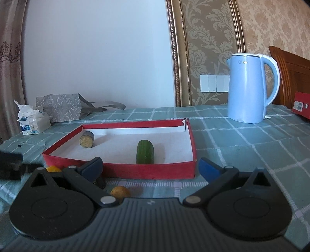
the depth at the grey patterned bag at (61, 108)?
It's about 22.0 inches away.
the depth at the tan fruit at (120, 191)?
It's about 6.9 inches away.
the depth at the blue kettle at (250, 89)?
It's about 15.4 inches away.
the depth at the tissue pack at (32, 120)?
It's about 17.3 inches away.
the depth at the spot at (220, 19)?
It's about 22.1 inches away.
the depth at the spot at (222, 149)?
It's about 11.5 inches away.
